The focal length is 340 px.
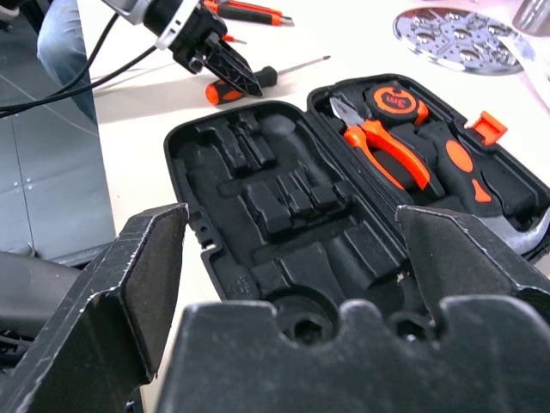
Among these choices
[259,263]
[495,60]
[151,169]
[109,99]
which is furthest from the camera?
[495,60]

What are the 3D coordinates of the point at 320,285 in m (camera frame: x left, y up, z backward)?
(-0.031, -0.055, -0.231)

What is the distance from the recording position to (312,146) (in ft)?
1.013

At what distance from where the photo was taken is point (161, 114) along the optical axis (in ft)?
1.198

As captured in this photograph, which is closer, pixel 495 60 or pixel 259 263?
pixel 259 263

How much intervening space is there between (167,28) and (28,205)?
1.163 metres

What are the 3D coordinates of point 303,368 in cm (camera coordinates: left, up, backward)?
(-0.4, -2.1, -4.3)

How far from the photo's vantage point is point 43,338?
0.054m

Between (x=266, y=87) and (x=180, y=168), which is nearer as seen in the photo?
(x=180, y=168)

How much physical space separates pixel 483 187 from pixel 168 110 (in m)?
0.314

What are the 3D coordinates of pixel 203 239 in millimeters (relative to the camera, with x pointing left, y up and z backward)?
(50, -26, -243)

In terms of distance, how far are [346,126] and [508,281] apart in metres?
0.292

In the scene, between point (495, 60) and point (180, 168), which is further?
point (495, 60)

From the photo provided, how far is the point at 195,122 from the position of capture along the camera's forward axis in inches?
12.47

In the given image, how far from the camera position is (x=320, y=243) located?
0.251 m

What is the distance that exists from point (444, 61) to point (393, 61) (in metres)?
0.071

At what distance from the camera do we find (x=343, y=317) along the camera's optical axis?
0.167 ft

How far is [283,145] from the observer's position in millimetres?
319

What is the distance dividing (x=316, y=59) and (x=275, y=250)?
300 millimetres

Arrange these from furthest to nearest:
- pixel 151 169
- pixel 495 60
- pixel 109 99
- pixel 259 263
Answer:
1. pixel 495 60
2. pixel 109 99
3. pixel 151 169
4. pixel 259 263

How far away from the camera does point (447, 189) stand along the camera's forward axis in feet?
0.970

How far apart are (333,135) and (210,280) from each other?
0.559ft

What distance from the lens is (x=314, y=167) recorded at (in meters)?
0.298
